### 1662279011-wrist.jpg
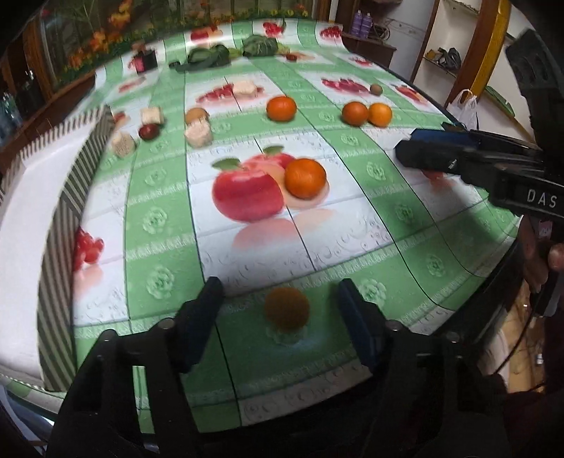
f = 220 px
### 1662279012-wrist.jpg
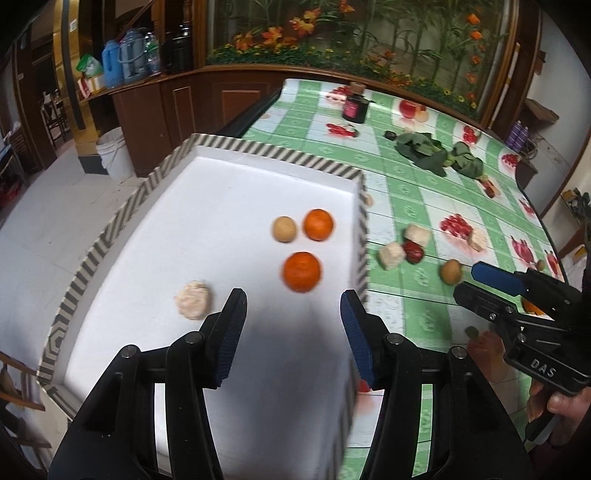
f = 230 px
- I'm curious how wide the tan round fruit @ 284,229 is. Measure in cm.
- 2.4 centimeters
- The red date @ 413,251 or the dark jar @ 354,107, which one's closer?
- the red date
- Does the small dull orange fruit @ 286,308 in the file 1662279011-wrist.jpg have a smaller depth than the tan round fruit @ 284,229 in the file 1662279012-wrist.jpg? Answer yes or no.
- yes
